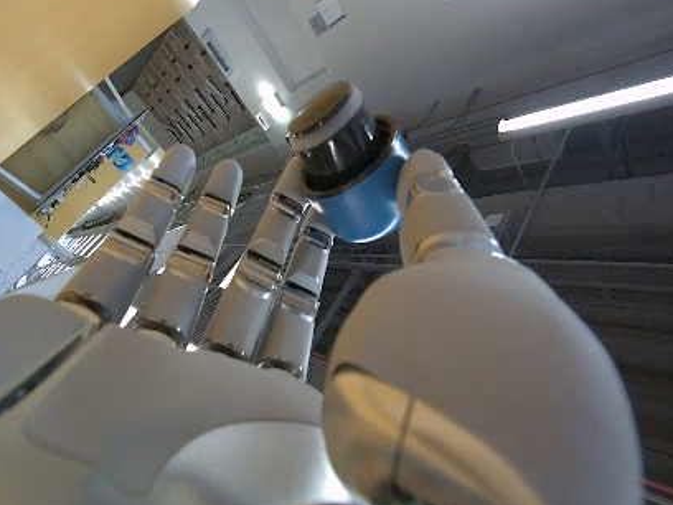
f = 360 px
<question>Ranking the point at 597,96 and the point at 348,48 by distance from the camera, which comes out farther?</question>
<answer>The point at 348,48</answer>
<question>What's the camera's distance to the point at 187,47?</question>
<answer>4.66 meters</answer>
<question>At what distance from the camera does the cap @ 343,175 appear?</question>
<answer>0.13 meters</answer>
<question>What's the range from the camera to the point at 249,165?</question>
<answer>5.22 meters</answer>
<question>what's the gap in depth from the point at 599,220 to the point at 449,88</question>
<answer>1.38 meters</answer>
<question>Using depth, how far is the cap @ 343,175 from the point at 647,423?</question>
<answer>2.95 meters</answer>
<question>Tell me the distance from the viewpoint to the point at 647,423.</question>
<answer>2.35 meters</answer>
